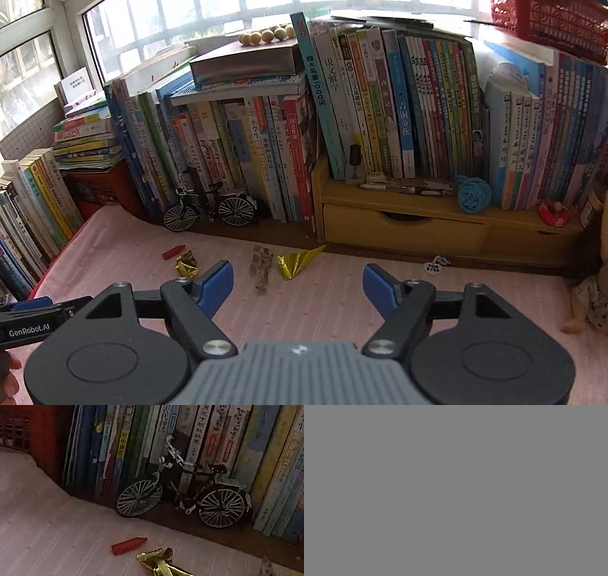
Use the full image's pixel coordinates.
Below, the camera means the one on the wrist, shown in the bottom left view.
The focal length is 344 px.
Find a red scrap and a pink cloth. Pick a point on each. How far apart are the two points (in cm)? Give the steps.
Red scrap: at (129, 545), depth ≈ 40.3 cm
Pink cloth: at (35, 541), depth ≈ 39.1 cm
Offset across the image ≈ 11.0 cm
Depth offset = 40.3 - 39.1 = 1.2 cm
Straight-line distance = √(offset across the image² + depth offset²) = √(11.0² + 1.2²) = 11.1 cm
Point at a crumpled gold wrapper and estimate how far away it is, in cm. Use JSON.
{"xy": [167, 569], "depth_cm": 36.2}
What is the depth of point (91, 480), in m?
0.458
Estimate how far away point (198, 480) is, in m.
0.442
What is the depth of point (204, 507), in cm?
44.6
